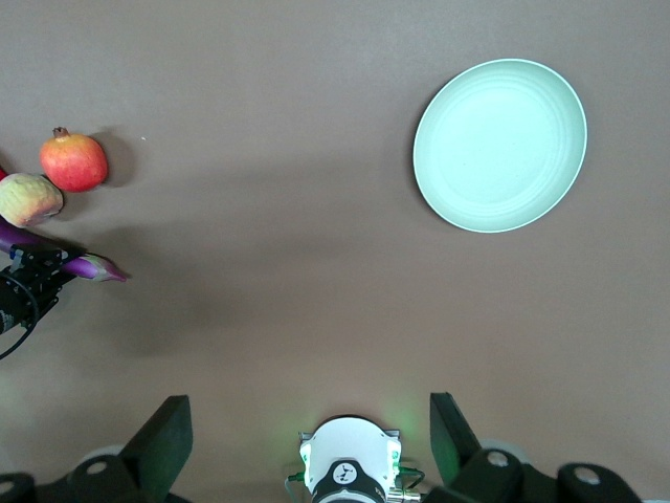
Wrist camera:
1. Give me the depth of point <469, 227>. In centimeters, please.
Roughly 57.6 cm.
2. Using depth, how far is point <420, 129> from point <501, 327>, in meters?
I'd say 0.343 m.
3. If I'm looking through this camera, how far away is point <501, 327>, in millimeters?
About 652 mm.
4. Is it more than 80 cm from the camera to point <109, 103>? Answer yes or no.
no
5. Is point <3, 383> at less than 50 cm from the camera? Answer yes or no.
no
